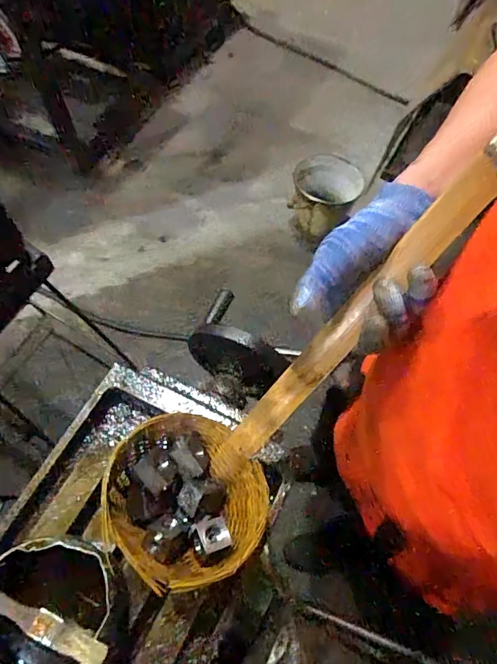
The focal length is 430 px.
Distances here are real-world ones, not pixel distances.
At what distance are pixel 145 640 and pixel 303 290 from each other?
332mm

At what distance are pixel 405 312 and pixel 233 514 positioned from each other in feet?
0.74

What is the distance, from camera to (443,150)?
346mm

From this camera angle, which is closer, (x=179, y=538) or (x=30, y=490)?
(x=179, y=538)

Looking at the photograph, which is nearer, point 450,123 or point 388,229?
point 388,229

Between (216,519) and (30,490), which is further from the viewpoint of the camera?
(30,490)

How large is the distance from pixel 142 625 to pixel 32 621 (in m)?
0.10

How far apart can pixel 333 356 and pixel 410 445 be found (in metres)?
0.09

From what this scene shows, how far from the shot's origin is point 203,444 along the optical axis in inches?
15.43

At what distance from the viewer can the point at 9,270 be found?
79.3 centimetres

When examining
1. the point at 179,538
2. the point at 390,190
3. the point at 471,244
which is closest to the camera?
the point at 471,244

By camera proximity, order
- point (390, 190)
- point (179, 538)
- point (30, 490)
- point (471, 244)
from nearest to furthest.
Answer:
point (471, 244)
point (390, 190)
point (179, 538)
point (30, 490)

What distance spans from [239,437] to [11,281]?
626 mm

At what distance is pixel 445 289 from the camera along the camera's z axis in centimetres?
31.0

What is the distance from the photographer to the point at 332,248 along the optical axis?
30.7 centimetres

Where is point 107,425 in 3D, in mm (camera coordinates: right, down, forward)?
(-157, 107, 477)

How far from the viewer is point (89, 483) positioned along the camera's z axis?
0.43 meters

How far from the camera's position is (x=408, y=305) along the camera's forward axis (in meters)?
0.30

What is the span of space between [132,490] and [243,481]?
0.10m

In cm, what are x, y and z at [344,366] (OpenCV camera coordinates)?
(7.7, 2.9, 34.1)

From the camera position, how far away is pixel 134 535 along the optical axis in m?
0.37

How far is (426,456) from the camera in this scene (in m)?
0.32

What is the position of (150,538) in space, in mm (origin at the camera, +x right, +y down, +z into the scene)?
(-86, 183, 364)
